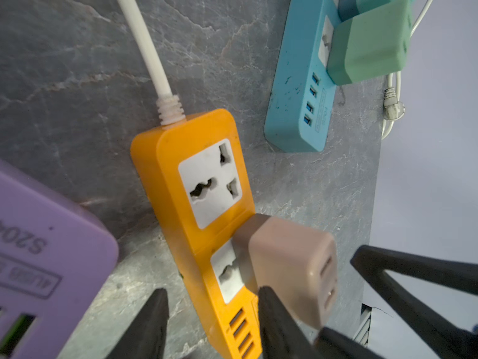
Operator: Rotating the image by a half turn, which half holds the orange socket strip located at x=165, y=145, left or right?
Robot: right
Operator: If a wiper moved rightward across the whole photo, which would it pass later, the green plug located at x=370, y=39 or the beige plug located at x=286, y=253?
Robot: the green plug
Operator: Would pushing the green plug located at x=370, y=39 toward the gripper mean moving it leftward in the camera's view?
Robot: yes
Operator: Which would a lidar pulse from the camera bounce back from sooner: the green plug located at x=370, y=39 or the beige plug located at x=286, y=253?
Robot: the beige plug
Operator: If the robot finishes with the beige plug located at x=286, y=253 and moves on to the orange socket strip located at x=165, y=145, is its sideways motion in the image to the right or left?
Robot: left
